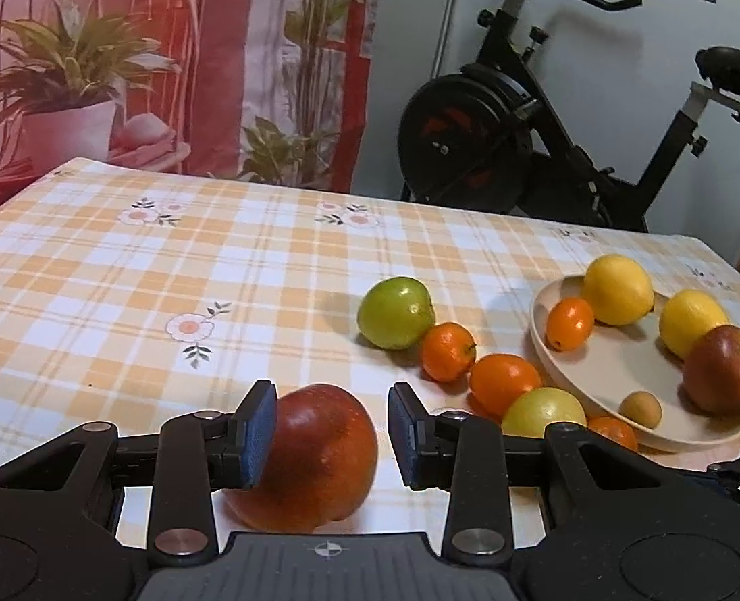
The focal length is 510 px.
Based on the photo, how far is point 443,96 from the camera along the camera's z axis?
141.3 cm

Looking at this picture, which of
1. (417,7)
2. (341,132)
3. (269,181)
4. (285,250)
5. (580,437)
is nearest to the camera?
(580,437)

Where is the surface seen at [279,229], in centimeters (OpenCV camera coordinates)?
(-8.1, -6.3, 44.2)

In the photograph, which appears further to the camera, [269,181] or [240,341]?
[269,181]

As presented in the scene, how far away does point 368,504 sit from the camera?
0.22 meters

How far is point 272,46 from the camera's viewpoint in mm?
775

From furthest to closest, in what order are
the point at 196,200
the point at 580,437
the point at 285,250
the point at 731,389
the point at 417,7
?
the point at 417,7, the point at 196,200, the point at 285,250, the point at 731,389, the point at 580,437

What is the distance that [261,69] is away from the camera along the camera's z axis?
2.561 feet

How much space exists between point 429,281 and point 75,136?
47.7cm

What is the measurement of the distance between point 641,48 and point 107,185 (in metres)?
1.45

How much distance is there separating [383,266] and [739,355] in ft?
0.94

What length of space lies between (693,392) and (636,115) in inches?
51.37

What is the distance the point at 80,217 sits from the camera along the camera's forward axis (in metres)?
0.40

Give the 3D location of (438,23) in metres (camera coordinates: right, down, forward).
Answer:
(0.254, -0.949, 1.552)

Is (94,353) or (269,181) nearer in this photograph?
(94,353)

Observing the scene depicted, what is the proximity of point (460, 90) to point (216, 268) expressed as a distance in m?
1.21

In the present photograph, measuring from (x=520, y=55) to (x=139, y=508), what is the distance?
1.39m

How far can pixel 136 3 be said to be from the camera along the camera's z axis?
1.702 ft

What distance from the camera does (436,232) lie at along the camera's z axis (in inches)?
19.34

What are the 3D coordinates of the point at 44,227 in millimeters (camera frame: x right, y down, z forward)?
(-288, -62, 377)

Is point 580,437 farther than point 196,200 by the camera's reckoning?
No

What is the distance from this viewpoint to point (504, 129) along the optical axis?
4.248 feet

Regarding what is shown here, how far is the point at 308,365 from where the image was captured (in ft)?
0.97
